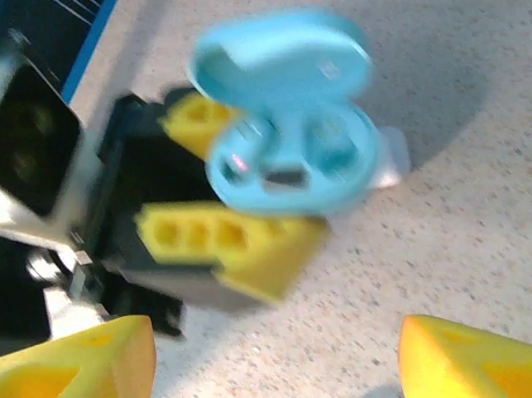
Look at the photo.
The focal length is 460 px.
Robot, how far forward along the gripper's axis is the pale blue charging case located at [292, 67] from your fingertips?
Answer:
approx. 80 mm
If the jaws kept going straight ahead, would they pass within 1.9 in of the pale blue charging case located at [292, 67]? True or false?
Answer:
true
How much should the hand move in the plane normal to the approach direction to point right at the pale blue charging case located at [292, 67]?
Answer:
6 mm to the right; 37 mm up
